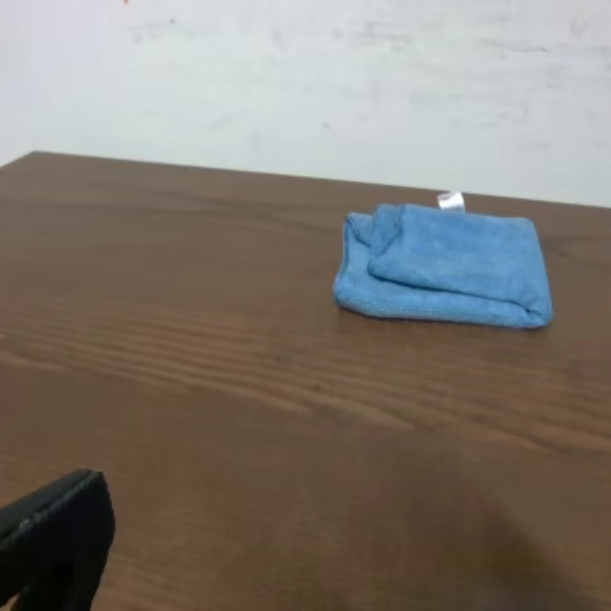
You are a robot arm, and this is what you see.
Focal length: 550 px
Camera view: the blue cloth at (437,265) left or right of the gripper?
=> The answer is right.
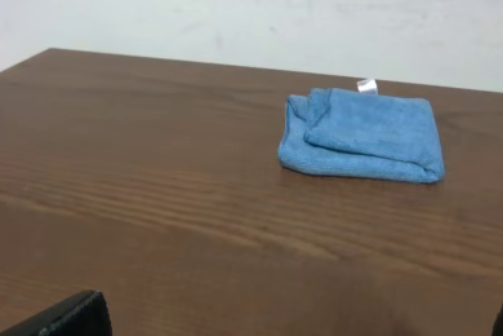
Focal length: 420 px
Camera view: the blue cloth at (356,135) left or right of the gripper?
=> The answer is right.
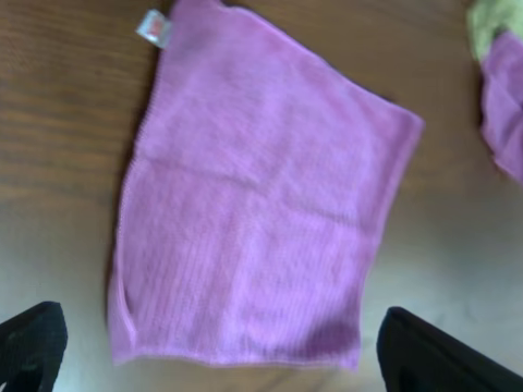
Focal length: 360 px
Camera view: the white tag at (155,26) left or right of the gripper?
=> The answer is left.
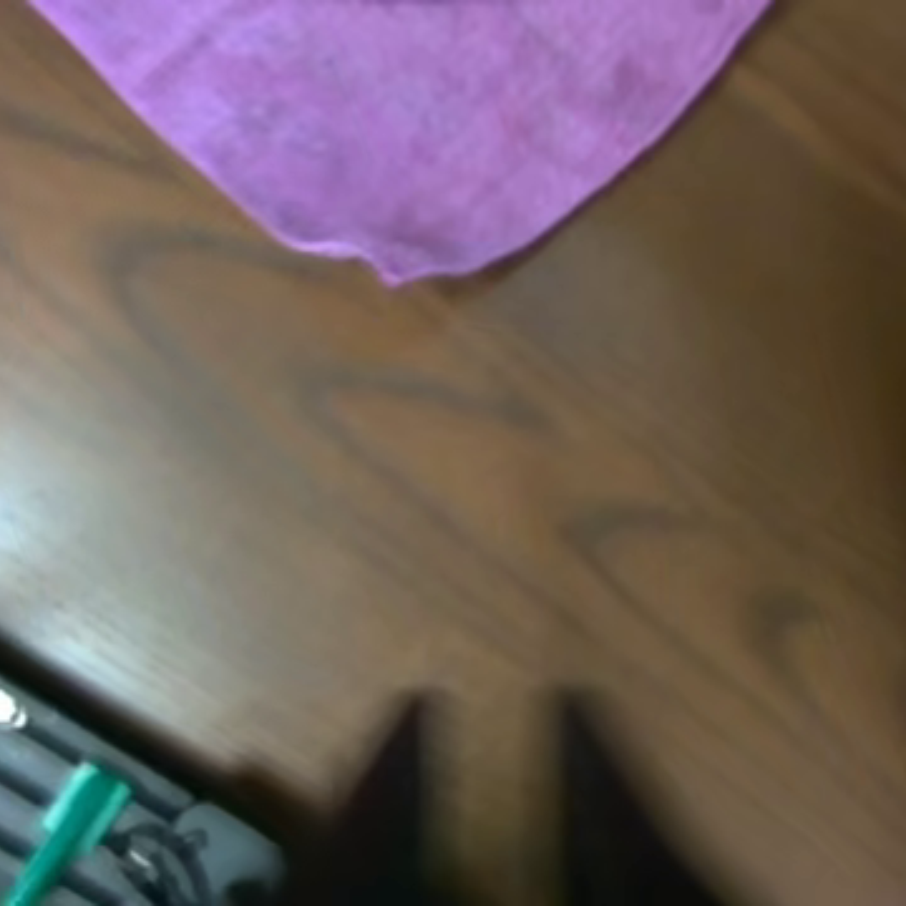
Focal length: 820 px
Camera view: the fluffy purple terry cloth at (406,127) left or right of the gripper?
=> The answer is left.
